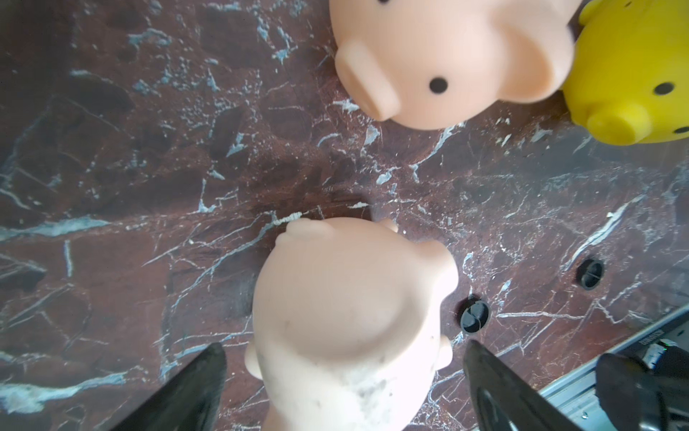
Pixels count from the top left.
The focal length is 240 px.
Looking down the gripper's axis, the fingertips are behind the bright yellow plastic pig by 11.2 centimeters.
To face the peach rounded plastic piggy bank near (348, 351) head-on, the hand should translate 0.2 centimeters to the right and 0.3 centimeters up.
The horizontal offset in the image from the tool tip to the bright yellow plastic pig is 18.4 centimeters to the right.
